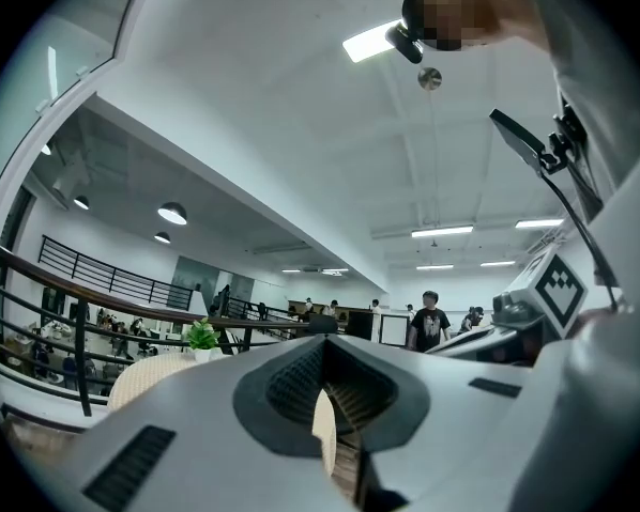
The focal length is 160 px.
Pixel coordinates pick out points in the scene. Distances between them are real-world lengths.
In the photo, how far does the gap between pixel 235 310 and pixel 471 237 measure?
908.7 cm

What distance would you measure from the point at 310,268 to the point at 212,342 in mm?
6172

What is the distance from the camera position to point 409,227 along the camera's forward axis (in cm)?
418.4

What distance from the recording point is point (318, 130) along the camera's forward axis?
2204mm

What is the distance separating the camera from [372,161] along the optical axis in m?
2.602

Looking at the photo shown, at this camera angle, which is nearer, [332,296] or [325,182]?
[325,182]

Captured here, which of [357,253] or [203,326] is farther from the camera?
[357,253]

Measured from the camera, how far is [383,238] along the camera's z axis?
4701 mm

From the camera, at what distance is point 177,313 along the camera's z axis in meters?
0.949

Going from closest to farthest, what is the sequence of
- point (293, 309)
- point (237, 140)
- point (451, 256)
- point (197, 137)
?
point (197, 137), point (237, 140), point (451, 256), point (293, 309)

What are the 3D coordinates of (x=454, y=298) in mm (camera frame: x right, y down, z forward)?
(5052, 1630, 4923)

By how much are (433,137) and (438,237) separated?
3196mm

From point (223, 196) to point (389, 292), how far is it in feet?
21.441

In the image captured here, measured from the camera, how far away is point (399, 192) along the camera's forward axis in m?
3.139

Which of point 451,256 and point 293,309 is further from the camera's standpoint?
point 293,309

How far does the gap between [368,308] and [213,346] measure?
6263 millimetres

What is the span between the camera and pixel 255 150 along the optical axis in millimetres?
1509

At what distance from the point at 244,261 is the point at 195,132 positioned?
651.9cm

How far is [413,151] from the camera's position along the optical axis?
2210 mm

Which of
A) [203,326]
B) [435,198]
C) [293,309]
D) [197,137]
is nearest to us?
[203,326]

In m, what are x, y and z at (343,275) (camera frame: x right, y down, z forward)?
(0.999, 0.841, 6.918)

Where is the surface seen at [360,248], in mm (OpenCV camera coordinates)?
(966, -180, 3803)

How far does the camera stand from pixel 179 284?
4993 mm
